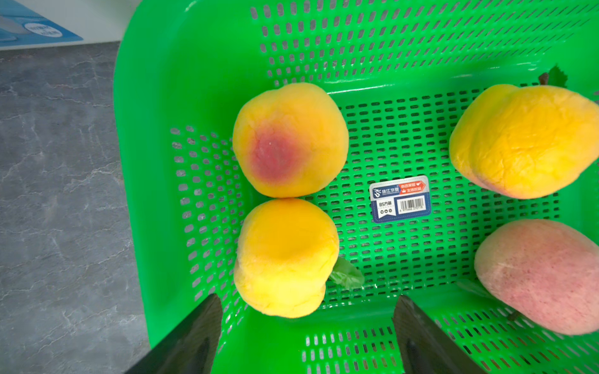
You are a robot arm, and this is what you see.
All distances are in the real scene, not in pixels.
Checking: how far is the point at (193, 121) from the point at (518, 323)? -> About 0.289 metres
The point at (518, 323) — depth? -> About 0.175 metres
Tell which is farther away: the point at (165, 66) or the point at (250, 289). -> The point at (250, 289)
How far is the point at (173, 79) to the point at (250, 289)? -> About 0.114 metres
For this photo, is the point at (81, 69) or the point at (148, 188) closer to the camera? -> The point at (148, 188)
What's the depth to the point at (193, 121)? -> About 0.127 metres
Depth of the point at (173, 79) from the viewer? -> About 0.110 metres
